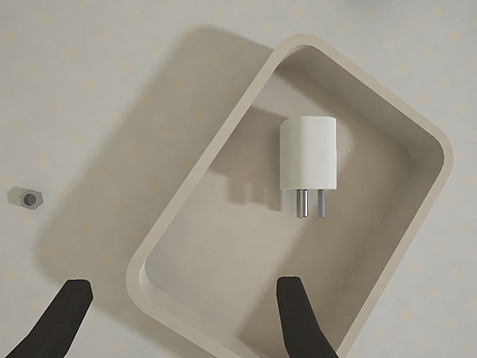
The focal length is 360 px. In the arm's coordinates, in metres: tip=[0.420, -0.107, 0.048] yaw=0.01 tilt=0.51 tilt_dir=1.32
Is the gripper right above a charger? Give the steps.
Charger: pixel (308, 159)
Where the gripper would land: (182, 251)
Gap right in the picture ≈ 0.066 m
Gap up in the picture ≈ 0.051 m
Picture right, in the arm's axes = (cos(yaw), sin(yaw)) = (cos(0.01), sin(0.01)) = (1.000, 0.010)
Picture up, in the arm's axes = (-sin(yaw), cos(yaw)) = (-0.010, 1.000)
Move = gap right × picture right + gap up × picture up = 0.066 × (1.000, 0.010) + 0.051 × (-0.010, 1.000) = (0.065, 0.052) m
Goal = tip + move = (0.420, -0.107) + (0.065, 0.052) = (0.485, -0.055) m
Length of the move = √(0.065² + 0.052²) = 0.083 m
Lined up (within 0.02 m)? 0.083 ≥ 0.02, so no
